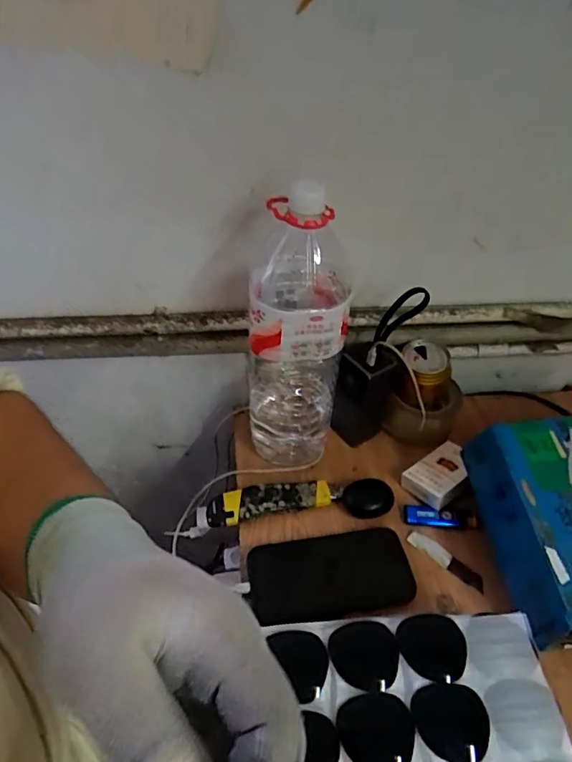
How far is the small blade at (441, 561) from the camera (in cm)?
54.4
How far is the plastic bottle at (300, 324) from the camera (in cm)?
54.2
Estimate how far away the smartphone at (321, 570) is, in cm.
51.7
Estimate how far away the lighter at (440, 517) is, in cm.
57.0
